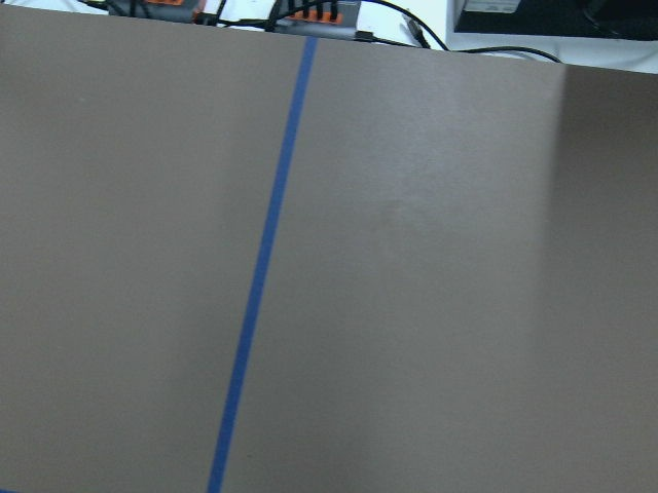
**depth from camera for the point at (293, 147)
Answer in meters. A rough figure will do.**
0.39

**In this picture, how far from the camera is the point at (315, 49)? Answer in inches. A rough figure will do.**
17

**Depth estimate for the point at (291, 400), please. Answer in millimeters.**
342

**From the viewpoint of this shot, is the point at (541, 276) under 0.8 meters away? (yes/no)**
yes

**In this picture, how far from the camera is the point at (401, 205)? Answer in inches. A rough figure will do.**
15

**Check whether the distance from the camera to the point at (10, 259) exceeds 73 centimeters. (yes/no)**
no

